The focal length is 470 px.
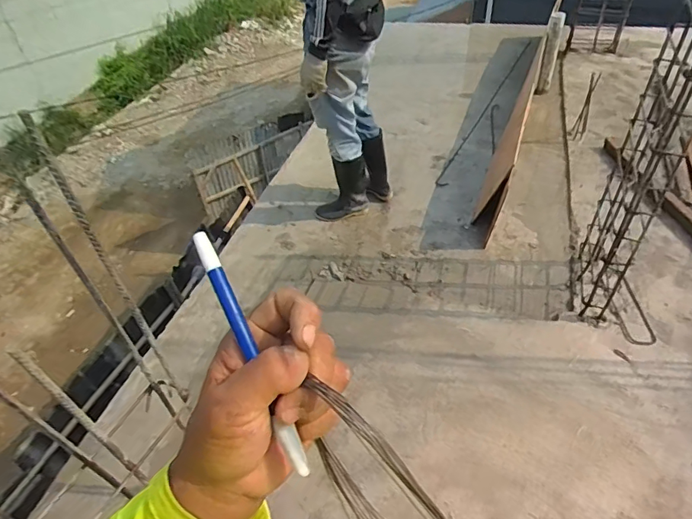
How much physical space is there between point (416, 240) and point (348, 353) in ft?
2.482

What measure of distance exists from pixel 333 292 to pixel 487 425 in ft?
2.677

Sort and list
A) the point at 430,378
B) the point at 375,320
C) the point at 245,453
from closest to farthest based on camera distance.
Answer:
the point at 245,453 → the point at 430,378 → the point at 375,320

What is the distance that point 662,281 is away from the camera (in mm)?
1948

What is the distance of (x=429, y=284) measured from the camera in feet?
6.671

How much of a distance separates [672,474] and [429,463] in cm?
71.4

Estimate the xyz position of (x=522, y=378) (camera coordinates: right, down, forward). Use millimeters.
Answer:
(617, 416, 1647)

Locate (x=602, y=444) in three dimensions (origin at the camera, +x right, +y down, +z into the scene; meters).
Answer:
(0.803, 0.577, 1.470)

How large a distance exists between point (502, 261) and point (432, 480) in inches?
41.28

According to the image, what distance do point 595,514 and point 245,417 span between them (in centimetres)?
145.8

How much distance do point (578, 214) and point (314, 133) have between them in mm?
1524

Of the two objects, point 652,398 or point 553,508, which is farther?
point 652,398

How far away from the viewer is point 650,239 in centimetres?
208.9

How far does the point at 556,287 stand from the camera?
6.512 ft

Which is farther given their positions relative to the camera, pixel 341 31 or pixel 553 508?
pixel 341 31

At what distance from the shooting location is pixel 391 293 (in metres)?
2.020

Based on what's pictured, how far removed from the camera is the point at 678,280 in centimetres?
194.6

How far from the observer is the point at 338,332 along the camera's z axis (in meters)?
1.829

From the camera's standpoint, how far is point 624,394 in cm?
157.9

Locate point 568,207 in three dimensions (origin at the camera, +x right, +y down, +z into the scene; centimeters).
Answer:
(112.7, -26.3, 238.3)

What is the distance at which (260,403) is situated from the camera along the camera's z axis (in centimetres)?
24.3

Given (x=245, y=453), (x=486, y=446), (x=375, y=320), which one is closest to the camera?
(x=245, y=453)

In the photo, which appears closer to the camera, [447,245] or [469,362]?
[469,362]
